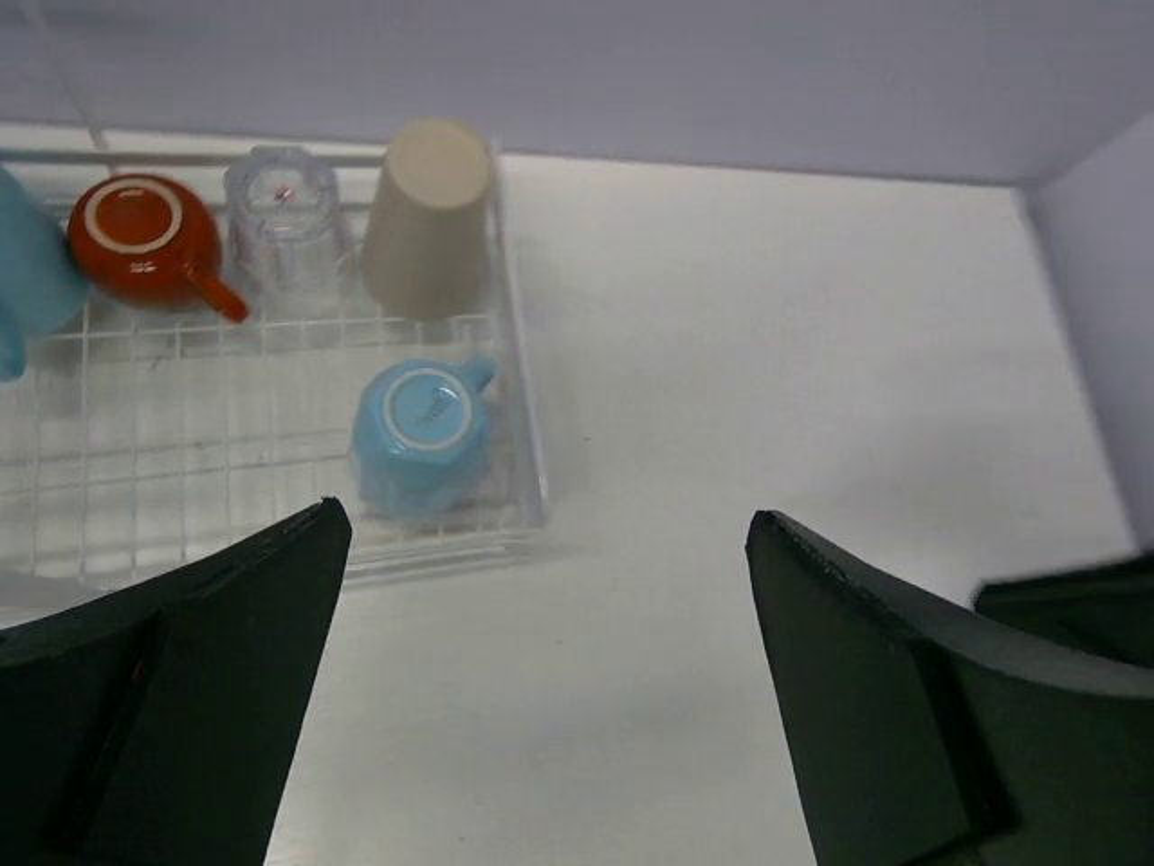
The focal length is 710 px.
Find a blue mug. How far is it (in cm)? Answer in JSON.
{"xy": [419, 455], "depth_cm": 37.1}
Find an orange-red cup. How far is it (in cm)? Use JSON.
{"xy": [141, 233], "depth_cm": 41.3}
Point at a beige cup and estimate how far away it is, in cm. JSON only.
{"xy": [422, 257], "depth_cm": 43.4}
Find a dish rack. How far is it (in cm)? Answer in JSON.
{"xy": [170, 433], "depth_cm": 48.5}
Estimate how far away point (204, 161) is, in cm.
53.9
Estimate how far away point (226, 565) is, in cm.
10.6
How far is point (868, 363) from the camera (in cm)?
66.9
